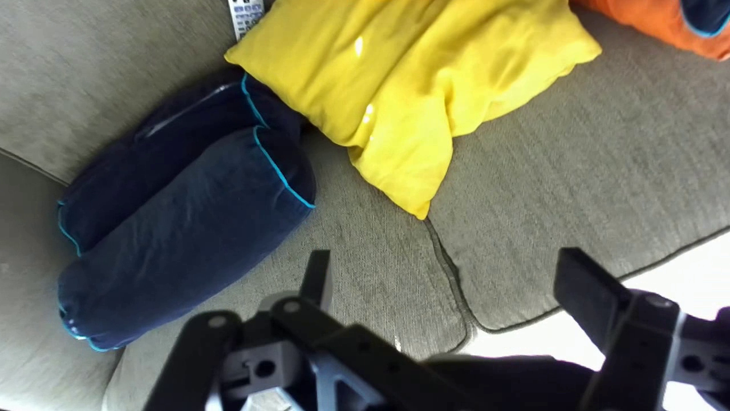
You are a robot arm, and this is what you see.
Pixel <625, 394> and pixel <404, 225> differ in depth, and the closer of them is pixel <625, 394>.
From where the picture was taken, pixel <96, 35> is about twenty-four inches away.
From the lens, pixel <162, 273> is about twenty-three inches away.
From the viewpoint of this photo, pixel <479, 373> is four inches away.
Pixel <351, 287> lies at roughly twenty-five inches from the camera.
